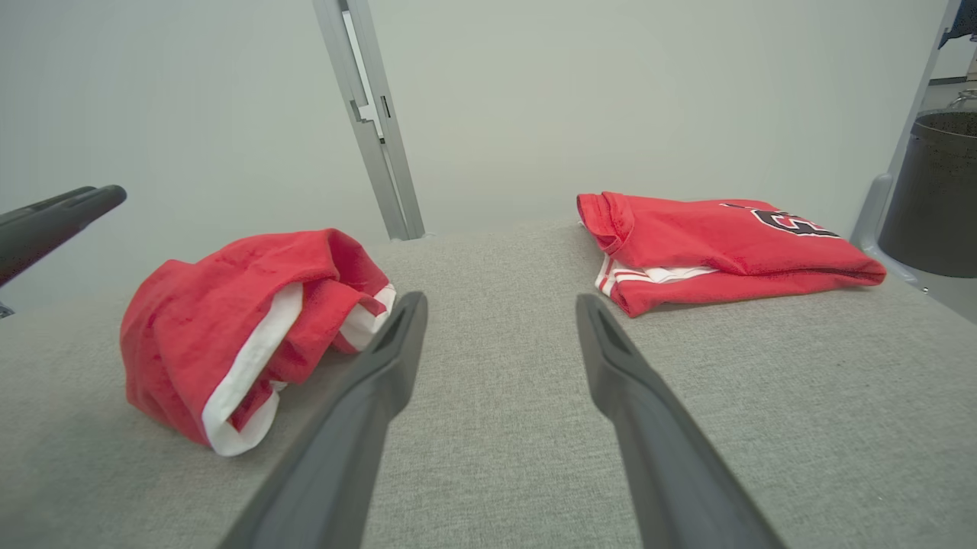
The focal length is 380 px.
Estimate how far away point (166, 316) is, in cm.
20.6
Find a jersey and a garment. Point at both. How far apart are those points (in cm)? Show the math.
Jersey: at (709, 244), depth ≈ 31.5 cm
Garment: at (230, 321), depth ≈ 19.9 cm
Offset in the image plane ≈ 32.6 cm
Depth offset = 31.5 - 19.9 = 11.6 cm
Distance = sqrt(offset in the image plane^2 + depth offset^2) = sqrt(32.6^2 + 11.6^2) = 34.6 cm
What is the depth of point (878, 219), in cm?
80.3
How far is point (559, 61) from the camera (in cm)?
62.7
